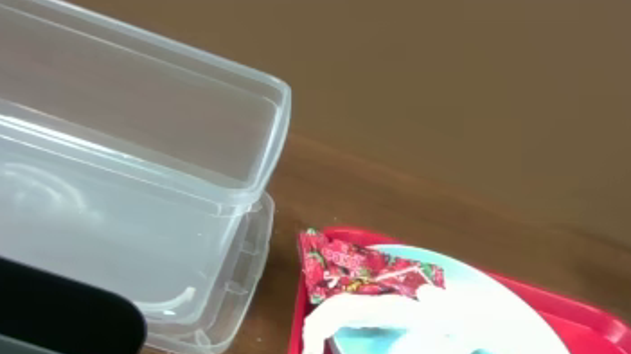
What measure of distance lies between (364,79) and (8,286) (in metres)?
0.397

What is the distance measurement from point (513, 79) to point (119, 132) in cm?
37.3

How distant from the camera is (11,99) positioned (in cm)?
44.2

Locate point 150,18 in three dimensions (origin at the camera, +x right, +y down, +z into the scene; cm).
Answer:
(-15.7, -15.1, 57.9)

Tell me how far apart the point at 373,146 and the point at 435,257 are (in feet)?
0.644

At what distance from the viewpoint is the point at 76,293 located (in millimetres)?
271

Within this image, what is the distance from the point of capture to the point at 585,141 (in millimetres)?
601

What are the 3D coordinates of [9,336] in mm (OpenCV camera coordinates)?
(-148, 78, 287)

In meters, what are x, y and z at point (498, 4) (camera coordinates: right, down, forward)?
(0.173, -0.162, 0.549)

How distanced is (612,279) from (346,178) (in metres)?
0.292

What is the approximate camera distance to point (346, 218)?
0.499m

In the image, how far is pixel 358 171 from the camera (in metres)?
0.591

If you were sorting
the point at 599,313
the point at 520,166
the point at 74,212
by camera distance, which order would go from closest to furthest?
the point at 74,212 → the point at 599,313 → the point at 520,166

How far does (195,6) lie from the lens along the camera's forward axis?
1.875 feet

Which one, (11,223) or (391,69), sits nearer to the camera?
(11,223)

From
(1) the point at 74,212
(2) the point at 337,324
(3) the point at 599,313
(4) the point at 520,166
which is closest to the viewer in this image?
(2) the point at 337,324

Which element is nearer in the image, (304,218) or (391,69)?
(304,218)

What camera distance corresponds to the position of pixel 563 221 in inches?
25.44

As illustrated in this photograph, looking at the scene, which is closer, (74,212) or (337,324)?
(337,324)

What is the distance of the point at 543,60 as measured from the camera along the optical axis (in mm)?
568

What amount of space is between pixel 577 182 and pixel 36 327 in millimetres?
545

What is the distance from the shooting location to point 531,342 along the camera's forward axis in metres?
0.402

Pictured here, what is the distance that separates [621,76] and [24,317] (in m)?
0.554
